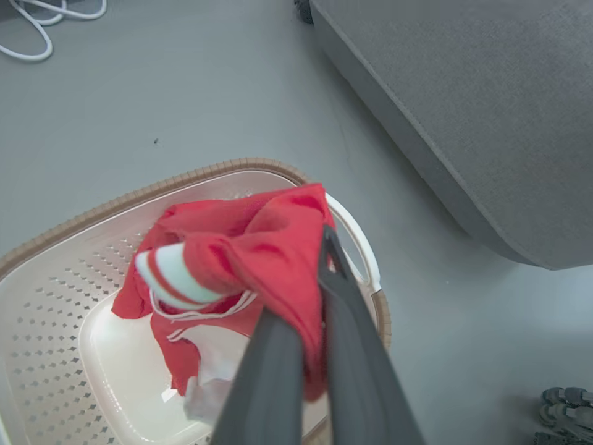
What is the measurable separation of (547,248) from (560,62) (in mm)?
194

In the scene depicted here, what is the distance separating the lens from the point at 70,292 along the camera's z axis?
0.962 ft

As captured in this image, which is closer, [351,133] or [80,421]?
[80,421]

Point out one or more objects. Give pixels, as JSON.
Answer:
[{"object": "red garment", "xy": [235, 246]}]

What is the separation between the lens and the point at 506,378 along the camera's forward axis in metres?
0.408

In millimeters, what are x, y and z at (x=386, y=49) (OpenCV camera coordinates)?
(115, -221, 367)

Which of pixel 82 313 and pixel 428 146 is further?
pixel 428 146

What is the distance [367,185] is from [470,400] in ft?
1.116

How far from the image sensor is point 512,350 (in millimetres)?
425

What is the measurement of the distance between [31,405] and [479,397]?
491 millimetres

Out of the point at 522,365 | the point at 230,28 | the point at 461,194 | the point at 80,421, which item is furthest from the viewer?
the point at 230,28

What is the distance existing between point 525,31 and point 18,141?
0.599 m

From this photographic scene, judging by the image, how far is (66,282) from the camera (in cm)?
28.1

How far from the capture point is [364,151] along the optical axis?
20.10 inches

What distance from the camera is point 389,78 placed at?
0.383m

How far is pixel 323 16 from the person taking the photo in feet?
1.435

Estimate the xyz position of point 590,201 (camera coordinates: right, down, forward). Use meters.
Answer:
(0.272, -0.019, 0.248)

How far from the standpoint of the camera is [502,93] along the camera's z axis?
27.3 centimetres
